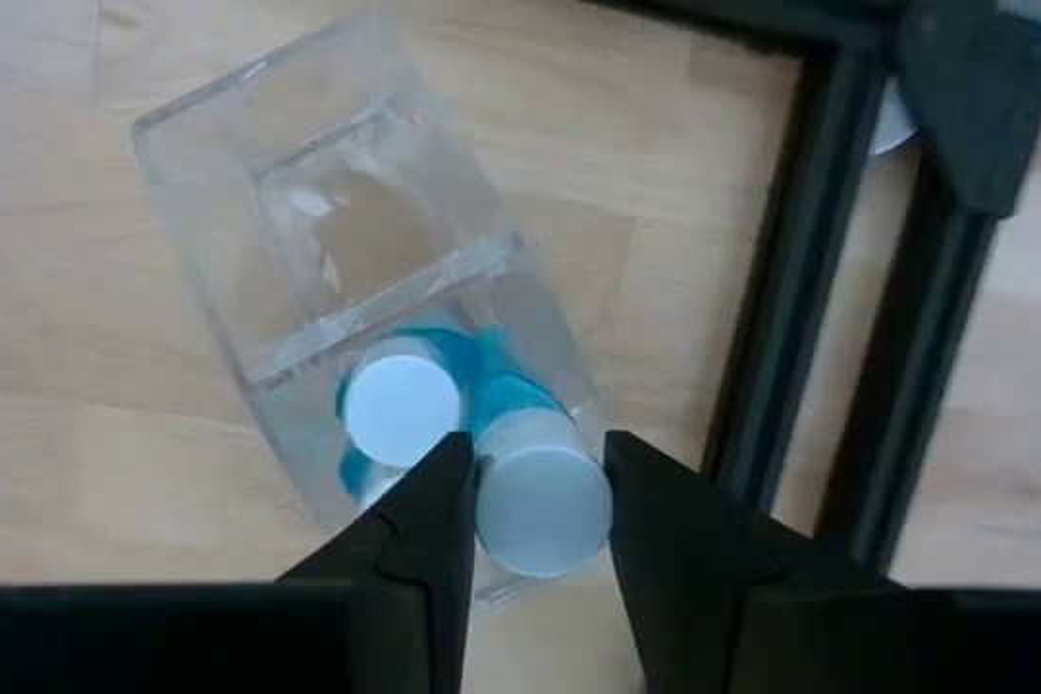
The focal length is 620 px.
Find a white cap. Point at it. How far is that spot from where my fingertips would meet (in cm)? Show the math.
Where the fingertips would meet: pixel (537, 455), depth ~ 10.9 cm
White cap: pixel (544, 488), depth ~ 9.3 cm
Forward = object depth - fingertip depth = 9.3 - 10.9 = -1.6 cm
Right of the fingertips ~ -0.1 cm
Down from the fingertips ~ 0.2 cm
Distance = sqrt(forward**2 + right**2 + down**2) = sqrt((-1.6)**2 + (-0.1)**2 + 0.2**2) = 1.6 cm
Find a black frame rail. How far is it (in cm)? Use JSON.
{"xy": [972, 56], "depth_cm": 19.3}
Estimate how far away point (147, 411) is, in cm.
20.5
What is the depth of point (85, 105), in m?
0.185
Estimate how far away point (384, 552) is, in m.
0.064
